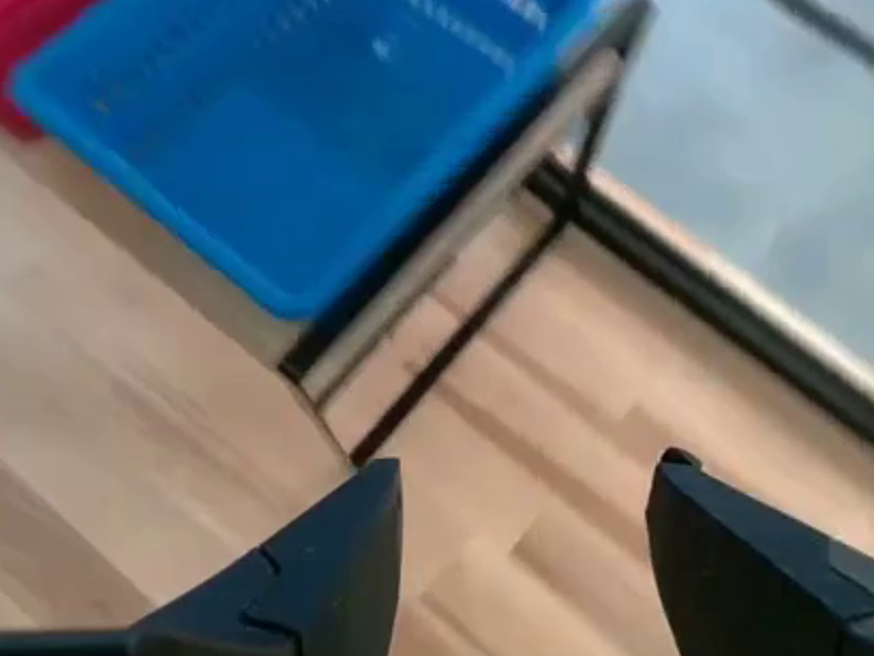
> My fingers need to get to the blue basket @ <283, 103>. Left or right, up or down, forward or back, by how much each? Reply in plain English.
To get to the blue basket @ <283, 103>: 0.086 metres to the left, 0.057 metres up and 0.200 metres forward.
